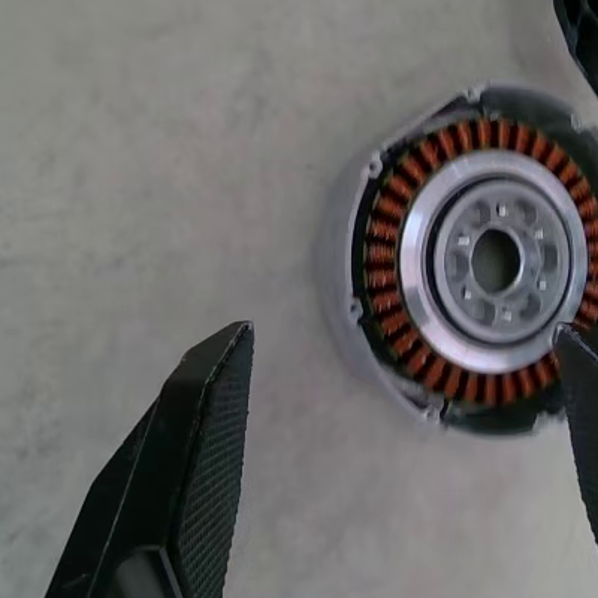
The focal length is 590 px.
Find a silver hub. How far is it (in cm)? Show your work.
Position in the image: (489, 257)
Opposite edges: (493, 151), (493, 373)
Apparent size = 373 - 151 = 222 px
Actual size: about 6.0 cm
Distance from the camera = focal length * actual size / apparent size = 590 * 6.0 / 222 = 15.9 cm
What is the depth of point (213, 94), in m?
0.161
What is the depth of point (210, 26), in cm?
16.2
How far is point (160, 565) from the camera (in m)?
0.061
